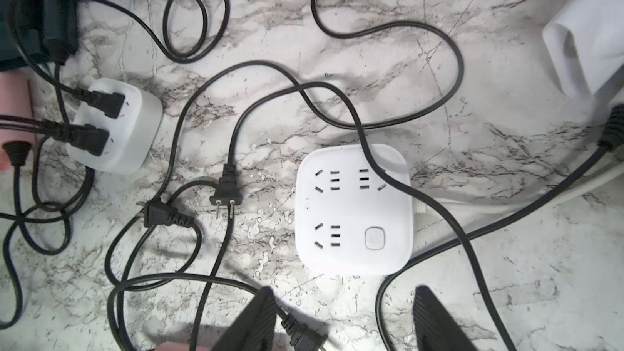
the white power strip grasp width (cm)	10.1
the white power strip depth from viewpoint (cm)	21.3
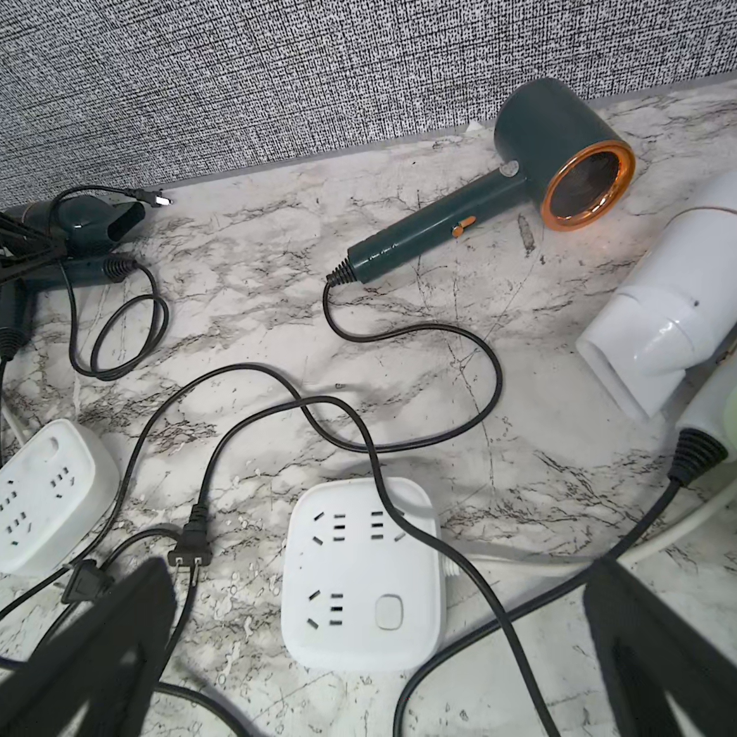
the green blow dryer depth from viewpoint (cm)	33.7
